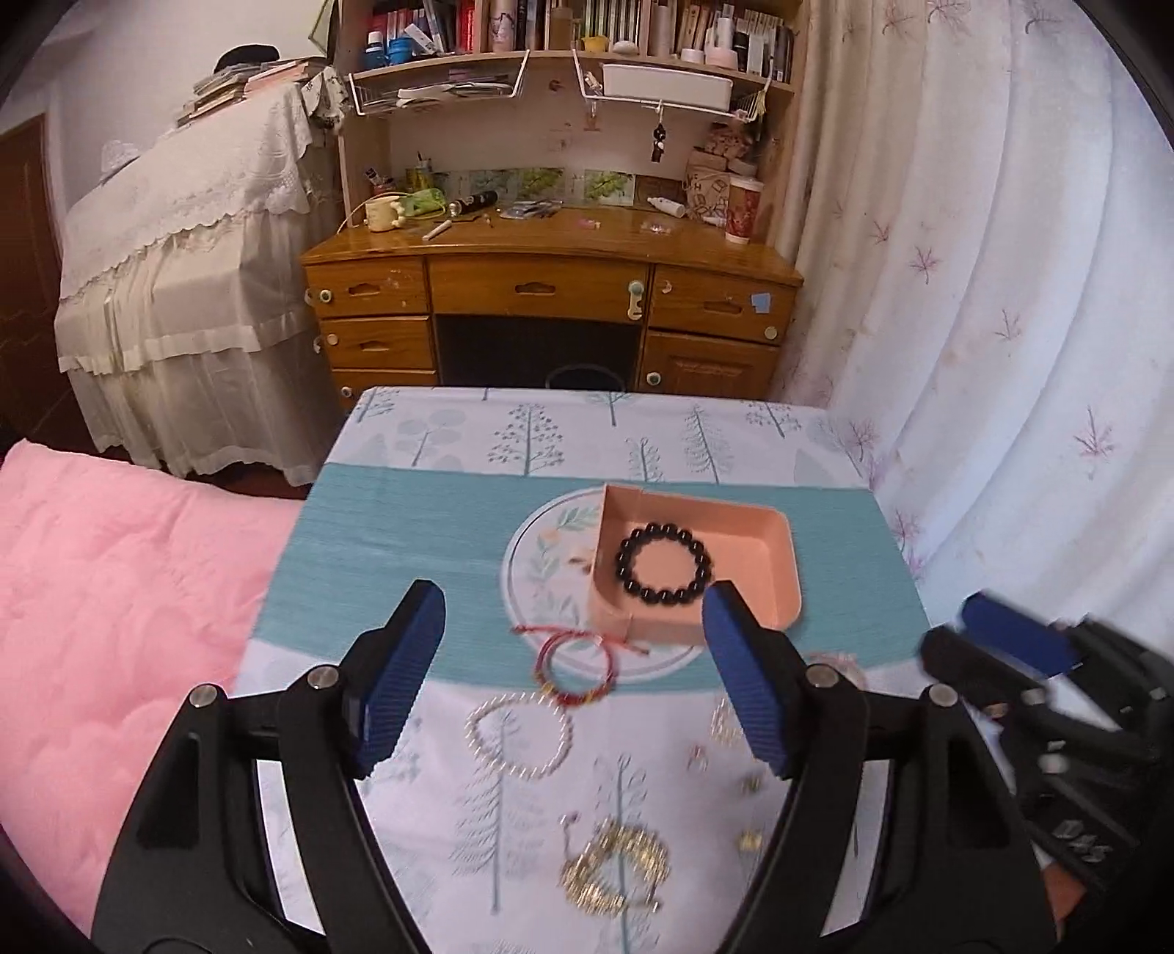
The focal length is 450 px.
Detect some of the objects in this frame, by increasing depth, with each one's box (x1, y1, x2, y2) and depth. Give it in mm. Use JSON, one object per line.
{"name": "pearl bracelet", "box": [465, 691, 573, 781], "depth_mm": 276}
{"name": "black bead bracelet", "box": [615, 522, 712, 605], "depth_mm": 407}
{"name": "red paper cup", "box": [726, 176, 764, 244], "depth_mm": 934}
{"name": "wooden desk", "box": [302, 208, 803, 405], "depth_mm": 953}

